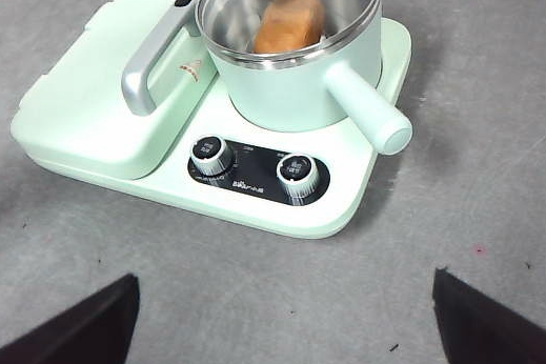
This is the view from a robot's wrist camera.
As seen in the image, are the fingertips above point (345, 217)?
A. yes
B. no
B

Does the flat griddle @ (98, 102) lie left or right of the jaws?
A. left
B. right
A

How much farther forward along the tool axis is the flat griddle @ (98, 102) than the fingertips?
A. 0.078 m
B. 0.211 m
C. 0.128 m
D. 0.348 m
D

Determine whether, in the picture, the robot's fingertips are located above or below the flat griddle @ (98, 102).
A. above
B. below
B

